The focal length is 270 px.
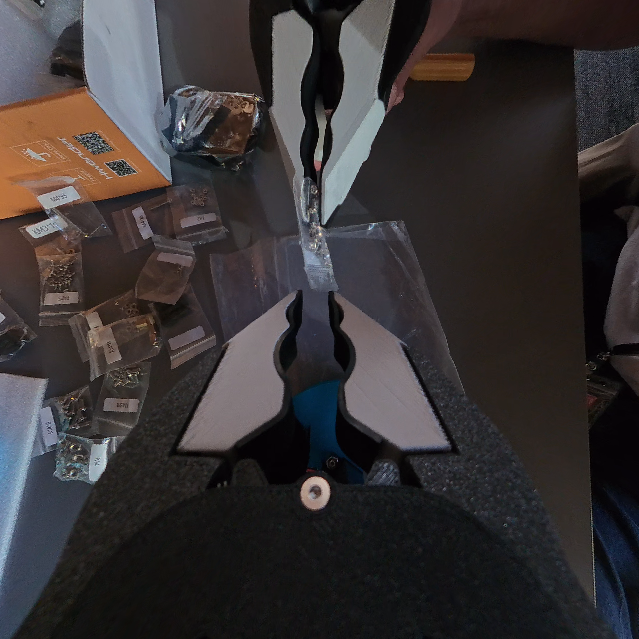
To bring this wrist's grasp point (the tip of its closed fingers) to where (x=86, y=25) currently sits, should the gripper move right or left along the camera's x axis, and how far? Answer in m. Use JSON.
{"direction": "left", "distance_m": 0.148}

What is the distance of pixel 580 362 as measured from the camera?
0.210 meters

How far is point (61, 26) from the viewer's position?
0.767 feet

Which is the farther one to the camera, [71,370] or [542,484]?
[71,370]

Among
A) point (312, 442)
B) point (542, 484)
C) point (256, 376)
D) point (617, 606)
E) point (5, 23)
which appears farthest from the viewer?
point (617, 606)

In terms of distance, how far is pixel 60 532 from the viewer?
0.672ft

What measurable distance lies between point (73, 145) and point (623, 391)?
0.572m

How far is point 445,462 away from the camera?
6.1cm

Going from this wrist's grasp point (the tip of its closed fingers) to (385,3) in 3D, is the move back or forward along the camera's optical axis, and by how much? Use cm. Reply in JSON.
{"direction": "back", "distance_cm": 3.3}

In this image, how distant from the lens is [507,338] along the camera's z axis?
0.704 ft

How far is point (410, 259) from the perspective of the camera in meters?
0.227

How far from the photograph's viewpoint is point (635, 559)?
312 millimetres

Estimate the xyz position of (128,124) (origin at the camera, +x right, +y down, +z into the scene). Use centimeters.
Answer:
(-13.8, -14.1, 19.4)

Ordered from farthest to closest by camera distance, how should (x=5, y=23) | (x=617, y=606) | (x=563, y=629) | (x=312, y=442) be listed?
(x=617, y=606) > (x=5, y=23) > (x=312, y=442) > (x=563, y=629)

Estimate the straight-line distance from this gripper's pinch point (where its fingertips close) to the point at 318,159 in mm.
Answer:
94

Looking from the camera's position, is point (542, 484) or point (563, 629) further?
point (542, 484)

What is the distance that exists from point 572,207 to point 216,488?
1.055 feet

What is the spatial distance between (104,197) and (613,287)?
1.803 ft

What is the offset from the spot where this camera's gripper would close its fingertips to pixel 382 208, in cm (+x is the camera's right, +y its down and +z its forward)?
(5.5, -8.3, 8.2)

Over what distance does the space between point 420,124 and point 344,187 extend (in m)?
0.163

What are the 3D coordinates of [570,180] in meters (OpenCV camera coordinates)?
(0.218, -0.120, 0.232)

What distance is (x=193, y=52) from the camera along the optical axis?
0.266 m

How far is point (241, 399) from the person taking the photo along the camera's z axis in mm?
75

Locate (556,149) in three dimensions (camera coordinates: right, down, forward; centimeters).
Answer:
(20.9, -15.0, 23.7)

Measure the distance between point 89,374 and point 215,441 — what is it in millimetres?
230

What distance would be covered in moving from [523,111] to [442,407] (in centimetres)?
31.2
